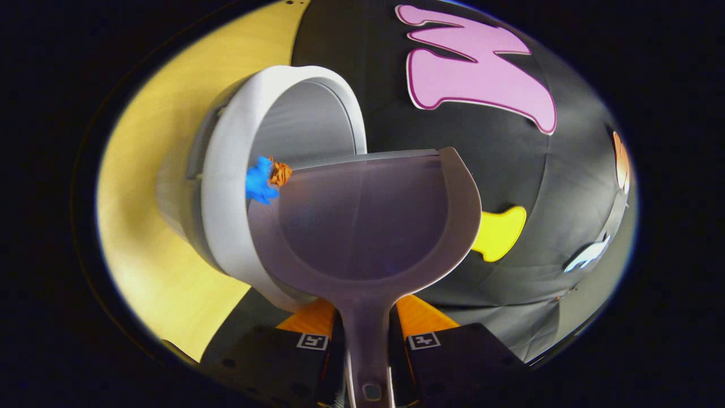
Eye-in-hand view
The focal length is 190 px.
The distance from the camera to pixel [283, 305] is 9 cm.
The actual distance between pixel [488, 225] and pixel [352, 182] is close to 34 cm.
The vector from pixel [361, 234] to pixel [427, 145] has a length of 26 cm.
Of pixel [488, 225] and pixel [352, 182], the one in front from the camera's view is pixel [352, 182].
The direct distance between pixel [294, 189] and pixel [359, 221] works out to 8 cm.
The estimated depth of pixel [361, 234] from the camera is 15 cm.
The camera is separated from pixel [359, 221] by 16 cm.
